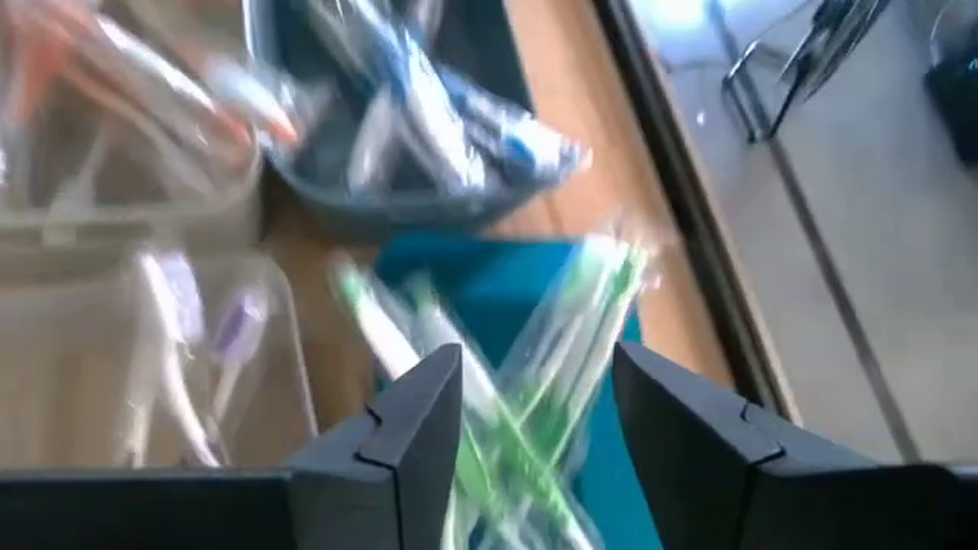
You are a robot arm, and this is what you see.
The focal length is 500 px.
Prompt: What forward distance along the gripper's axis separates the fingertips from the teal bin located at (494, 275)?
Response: Roughly 13.0 centimetres

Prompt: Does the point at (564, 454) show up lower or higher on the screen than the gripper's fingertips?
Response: Lower

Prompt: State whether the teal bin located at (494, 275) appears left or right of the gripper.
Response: Left

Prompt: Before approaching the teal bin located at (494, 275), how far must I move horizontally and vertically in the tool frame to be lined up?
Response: 1.3 centimetres left; 3.0 centimetres down

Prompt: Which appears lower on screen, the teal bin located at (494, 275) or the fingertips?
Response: The fingertips

